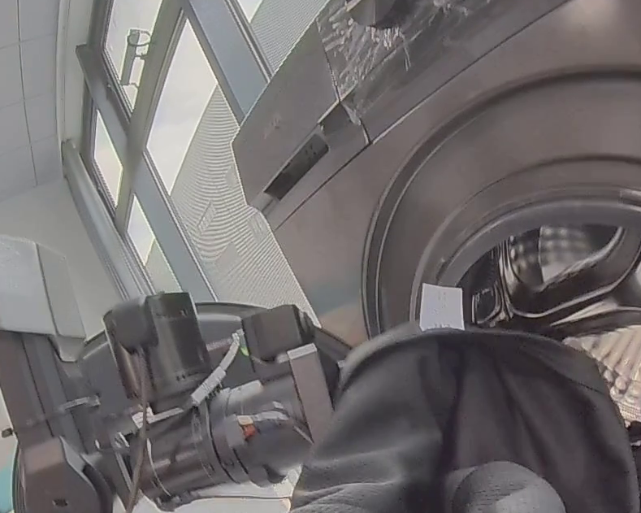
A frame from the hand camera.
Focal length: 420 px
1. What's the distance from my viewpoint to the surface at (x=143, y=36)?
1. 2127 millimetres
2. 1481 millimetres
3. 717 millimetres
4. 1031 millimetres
1
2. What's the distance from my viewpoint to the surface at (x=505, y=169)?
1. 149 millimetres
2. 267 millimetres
2
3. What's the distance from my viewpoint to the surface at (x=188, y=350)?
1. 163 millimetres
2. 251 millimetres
2
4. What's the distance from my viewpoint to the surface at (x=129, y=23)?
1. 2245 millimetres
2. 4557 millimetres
1
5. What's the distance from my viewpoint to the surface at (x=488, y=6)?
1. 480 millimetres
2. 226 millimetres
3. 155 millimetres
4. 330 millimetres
2
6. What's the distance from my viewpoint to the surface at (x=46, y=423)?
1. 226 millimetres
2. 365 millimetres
1
